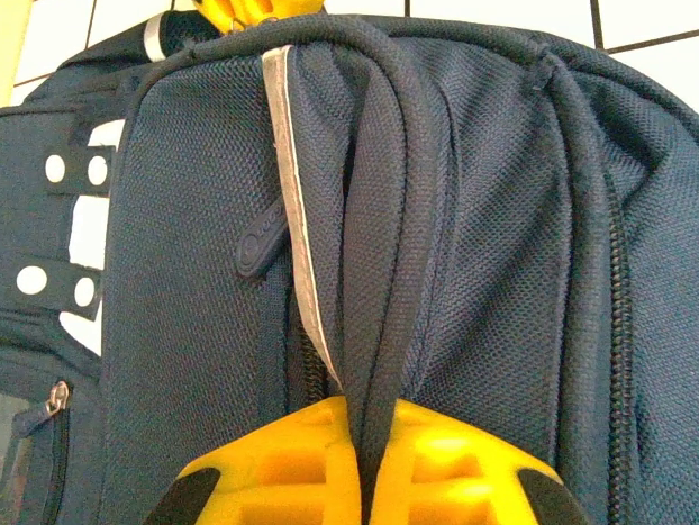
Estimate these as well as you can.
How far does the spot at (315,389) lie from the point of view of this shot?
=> 10.2 centimetres
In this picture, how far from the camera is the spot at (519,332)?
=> 8.6 centimetres
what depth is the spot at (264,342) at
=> 11.2 centimetres
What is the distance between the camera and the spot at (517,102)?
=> 9.8 centimetres
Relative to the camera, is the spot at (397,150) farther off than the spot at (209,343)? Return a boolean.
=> False
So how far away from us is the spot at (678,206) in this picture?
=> 11.0 centimetres
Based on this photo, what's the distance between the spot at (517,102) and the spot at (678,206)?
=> 5.1 centimetres
